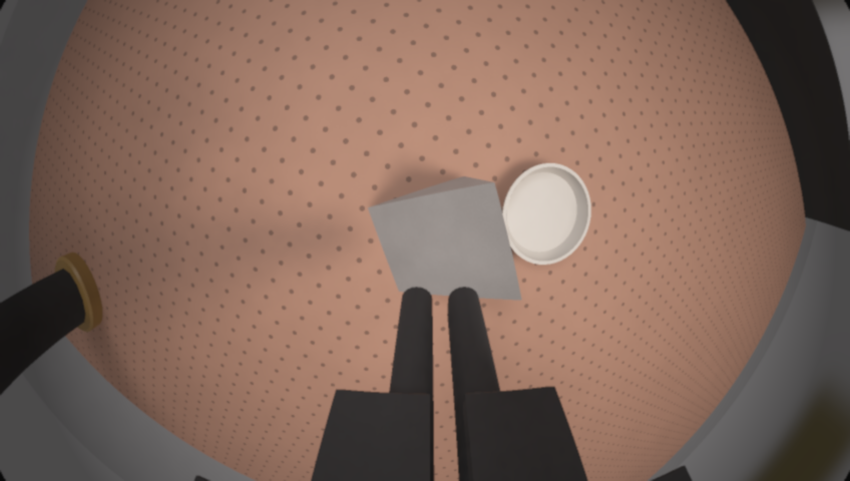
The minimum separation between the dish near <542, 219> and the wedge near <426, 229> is 0.013 meters.
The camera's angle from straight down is 15°.
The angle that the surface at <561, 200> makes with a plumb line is 90°.
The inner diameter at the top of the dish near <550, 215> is 0.065 meters.
